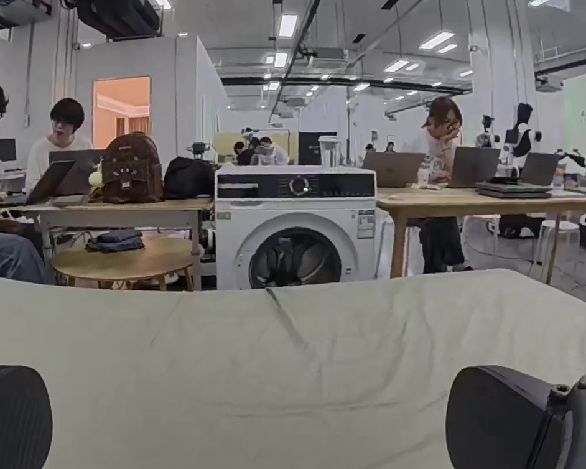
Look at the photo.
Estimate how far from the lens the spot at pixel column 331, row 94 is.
It's about 7.516 m away.

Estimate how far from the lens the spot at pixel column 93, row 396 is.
It's about 0.404 m away.

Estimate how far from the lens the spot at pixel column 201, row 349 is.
It's about 0.564 m away.

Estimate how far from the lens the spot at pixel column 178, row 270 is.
It's about 1.407 m away.

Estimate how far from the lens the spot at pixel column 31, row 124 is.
It's about 4.515 m away.

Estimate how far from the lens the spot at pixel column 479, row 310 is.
It's about 0.697 m away.

